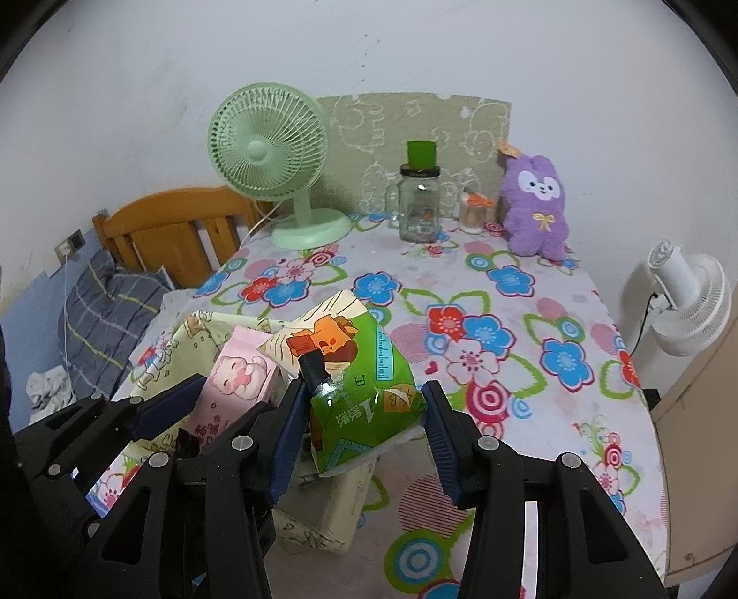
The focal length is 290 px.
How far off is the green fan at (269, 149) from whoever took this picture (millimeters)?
384 mm

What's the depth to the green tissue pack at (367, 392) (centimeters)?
10.8 cm

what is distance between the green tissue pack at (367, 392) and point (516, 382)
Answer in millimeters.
243 mm

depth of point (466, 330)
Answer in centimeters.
34.8 cm

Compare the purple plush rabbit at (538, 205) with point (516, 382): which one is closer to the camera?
Point (516, 382)

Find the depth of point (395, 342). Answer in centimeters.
34.1 cm

